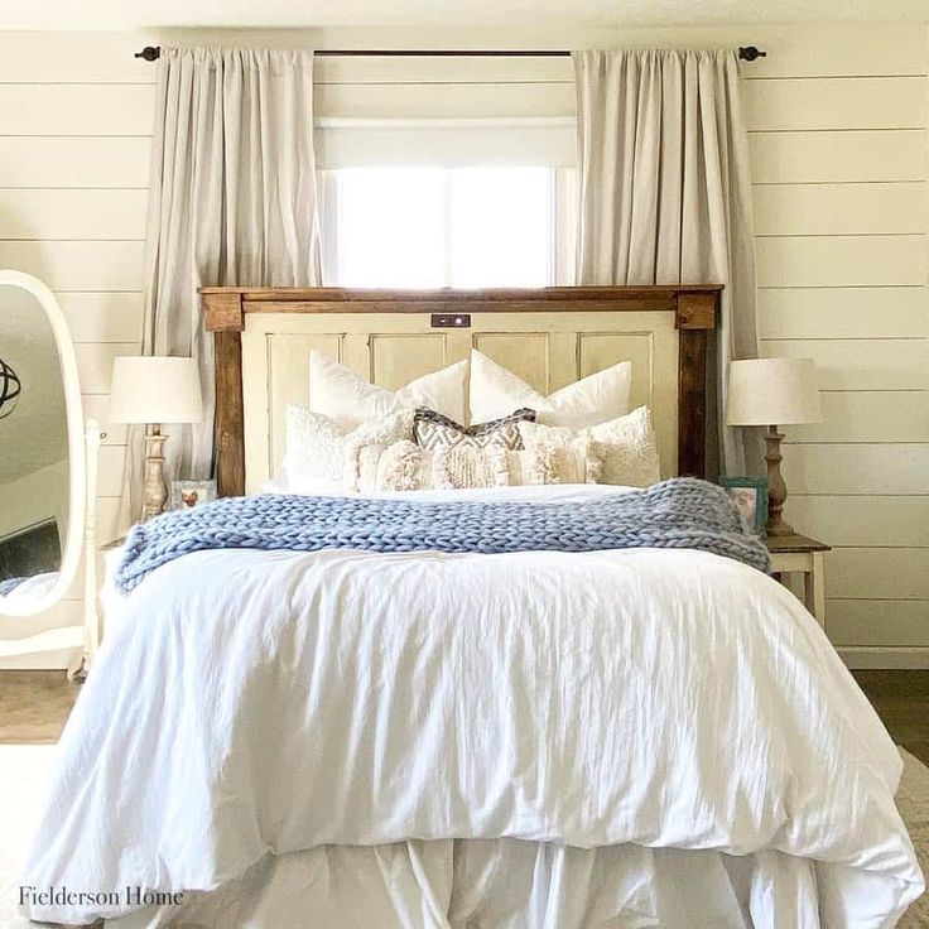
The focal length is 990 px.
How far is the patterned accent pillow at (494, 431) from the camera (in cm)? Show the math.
Edge pixels: (412, 422), (535, 422)
Physical size ≈ 38.1 cm
Size in pixels = 535 − 412 = 123 px
Depth = focal length × physical size / size in pixels = 990 × 38.1 / 123 = 306.7 cm
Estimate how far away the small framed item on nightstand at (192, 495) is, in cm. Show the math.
Edge pixels: (169, 496), (216, 493)
Physical size ≈ 16.5 cm
Size in pixels = √((216 − 169)² + (496 − 493)²) = 47 px
Depth = focal length × physical size / size in pixels = 990 × 16.5 / 47 = 347.6 cm
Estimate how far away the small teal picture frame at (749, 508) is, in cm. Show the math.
Edge pixels: (727, 477), (764, 535)
Physical size ≈ 23.5 cm
Size in pixels = √((764 − 727)² + (535 − 477)²) = 69 px
Depth = focal length × physical size / size in pixels = 990 × 23.5 / 69 = 337.2 cm
